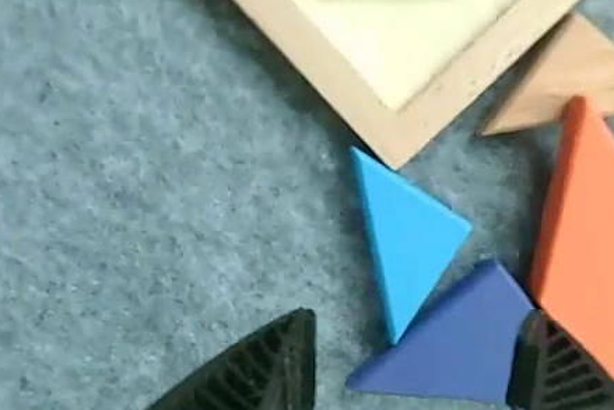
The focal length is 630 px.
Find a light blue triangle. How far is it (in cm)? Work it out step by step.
Position in the image: (409, 237)
Edge pixels: (371, 246), (470, 226)
Size in the image = √((470 − 371)² + (246 − 226)²) = 101 px
True size ≈ 2.4 cm
Distance from the camera = focal length × true size ÷ size in the image = 630 × 2.4 ÷ 101 = 15.0 cm
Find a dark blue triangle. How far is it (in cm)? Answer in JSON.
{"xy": [459, 356], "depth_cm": 15.2}
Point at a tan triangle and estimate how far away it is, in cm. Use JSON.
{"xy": [578, 76], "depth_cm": 14.6}
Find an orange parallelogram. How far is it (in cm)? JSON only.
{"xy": [595, 230], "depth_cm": 14.5}
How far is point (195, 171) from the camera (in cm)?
15.1
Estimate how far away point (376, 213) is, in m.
0.146
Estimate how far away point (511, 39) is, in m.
0.144
